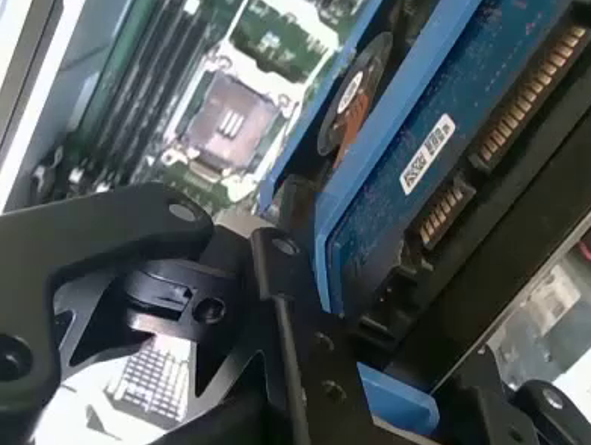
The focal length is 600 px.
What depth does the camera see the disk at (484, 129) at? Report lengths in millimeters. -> Approx. 94mm.
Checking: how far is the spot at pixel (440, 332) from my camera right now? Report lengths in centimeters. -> Approx. 10.0cm.
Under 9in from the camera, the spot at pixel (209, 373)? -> Yep.
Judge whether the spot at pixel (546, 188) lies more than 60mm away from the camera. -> Yep.
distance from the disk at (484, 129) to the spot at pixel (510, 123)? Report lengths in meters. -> Approx. 0.004m.
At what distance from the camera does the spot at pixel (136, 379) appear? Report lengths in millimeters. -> Approx. 536mm.
